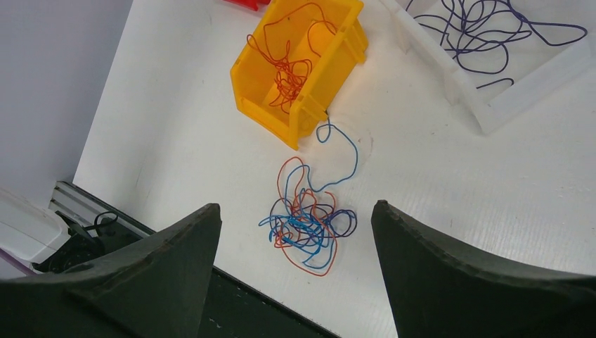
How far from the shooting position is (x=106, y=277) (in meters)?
0.064

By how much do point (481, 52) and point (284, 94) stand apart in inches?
9.71

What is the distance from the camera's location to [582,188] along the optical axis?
0.921ft

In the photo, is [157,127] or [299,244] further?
[157,127]

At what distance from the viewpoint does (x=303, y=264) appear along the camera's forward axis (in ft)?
1.284

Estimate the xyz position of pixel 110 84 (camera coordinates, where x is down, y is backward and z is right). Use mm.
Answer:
(-189, -649, -405)

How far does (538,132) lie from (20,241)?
0.613m

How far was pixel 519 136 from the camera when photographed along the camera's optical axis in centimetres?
30.9

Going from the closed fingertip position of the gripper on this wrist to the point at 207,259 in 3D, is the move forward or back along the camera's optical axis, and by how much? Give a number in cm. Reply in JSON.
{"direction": "back", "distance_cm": 2.1}

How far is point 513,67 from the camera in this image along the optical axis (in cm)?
31.9

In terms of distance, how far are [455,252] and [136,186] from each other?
0.586m

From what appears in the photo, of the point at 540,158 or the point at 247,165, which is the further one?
the point at 247,165

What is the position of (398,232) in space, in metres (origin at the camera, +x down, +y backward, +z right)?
(0.022, -0.111, 0.037)

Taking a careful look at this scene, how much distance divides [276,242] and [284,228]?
2.3 cm

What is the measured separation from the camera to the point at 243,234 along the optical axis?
1.442 ft

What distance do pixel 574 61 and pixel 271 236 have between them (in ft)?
1.224

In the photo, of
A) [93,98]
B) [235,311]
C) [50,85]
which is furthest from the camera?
[93,98]

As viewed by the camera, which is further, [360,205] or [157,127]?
[157,127]

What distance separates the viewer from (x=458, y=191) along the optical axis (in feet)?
1.070

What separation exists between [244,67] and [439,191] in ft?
0.929

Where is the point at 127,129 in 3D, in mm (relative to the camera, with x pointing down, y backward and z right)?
(-83, -598, -339)

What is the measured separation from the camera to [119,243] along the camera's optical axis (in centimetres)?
52.3

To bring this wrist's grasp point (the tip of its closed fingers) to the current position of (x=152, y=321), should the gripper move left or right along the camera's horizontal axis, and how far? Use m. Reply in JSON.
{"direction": "left", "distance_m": 0.038}

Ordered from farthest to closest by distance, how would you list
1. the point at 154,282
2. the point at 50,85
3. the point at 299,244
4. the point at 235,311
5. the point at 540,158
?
the point at 50,85 → the point at 235,311 → the point at 299,244 → the point at 540,158 → the point at 154,282

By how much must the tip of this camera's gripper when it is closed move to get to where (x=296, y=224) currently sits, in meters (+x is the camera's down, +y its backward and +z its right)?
(0.052, -0.254, -0.001)

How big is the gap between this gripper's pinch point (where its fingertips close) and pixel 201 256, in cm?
5.0

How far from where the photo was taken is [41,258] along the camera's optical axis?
0.401 m
